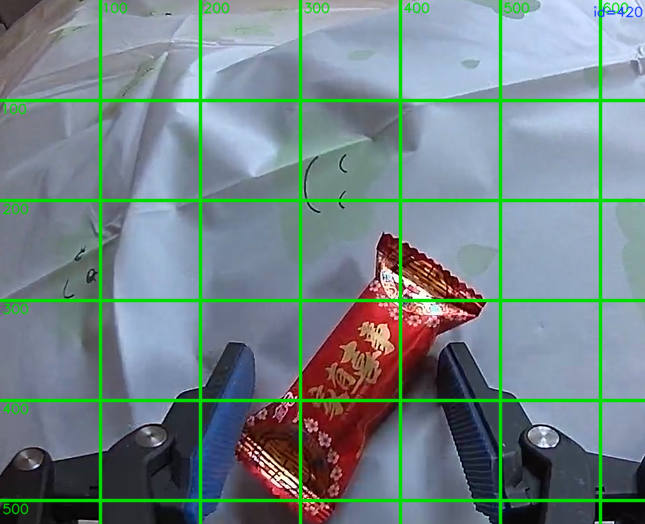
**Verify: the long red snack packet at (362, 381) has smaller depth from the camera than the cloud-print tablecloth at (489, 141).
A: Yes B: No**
A

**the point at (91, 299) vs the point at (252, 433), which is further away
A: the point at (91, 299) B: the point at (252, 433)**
A

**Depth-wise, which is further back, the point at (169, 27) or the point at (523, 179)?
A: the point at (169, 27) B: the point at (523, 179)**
A

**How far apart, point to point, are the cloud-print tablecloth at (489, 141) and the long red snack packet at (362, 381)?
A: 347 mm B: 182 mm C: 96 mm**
C

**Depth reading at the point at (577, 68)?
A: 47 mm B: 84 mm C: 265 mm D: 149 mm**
D

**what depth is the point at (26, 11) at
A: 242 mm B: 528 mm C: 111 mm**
B

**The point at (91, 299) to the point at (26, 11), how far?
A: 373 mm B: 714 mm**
B

